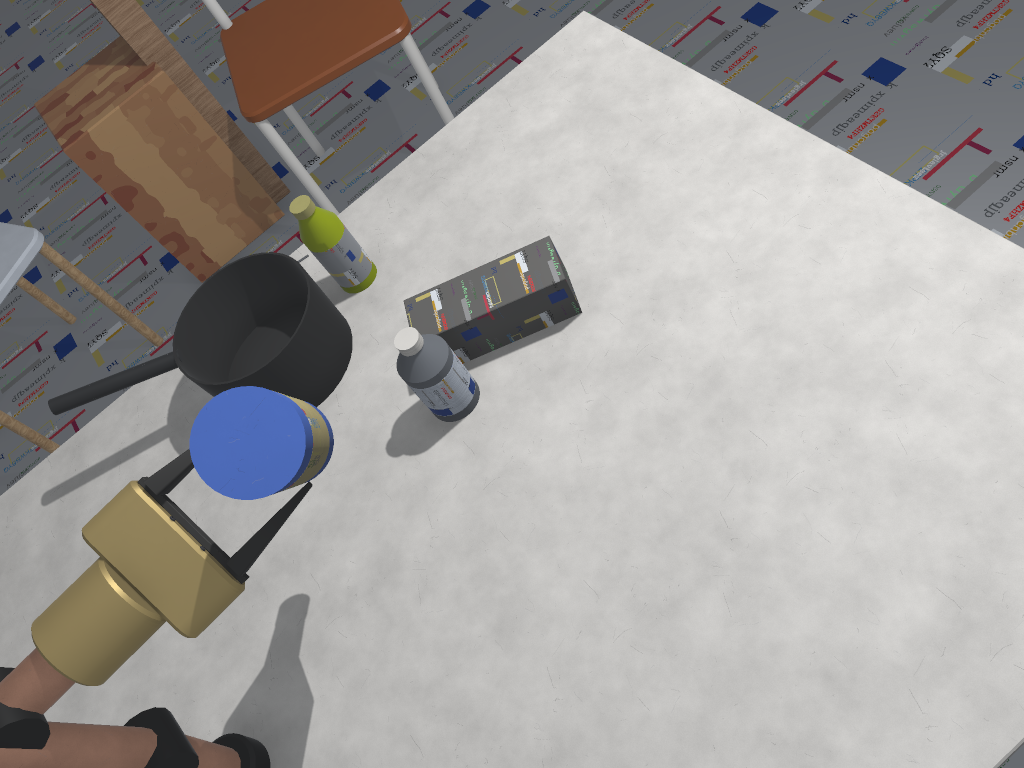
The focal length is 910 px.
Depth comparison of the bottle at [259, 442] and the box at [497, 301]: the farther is the box.
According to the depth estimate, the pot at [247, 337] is 129 centimetres from the camera.
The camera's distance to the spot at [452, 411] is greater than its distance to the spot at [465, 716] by 17 centimetres.
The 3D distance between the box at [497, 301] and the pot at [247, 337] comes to 42 centimetres.
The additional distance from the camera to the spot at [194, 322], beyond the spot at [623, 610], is 30 centimetres.
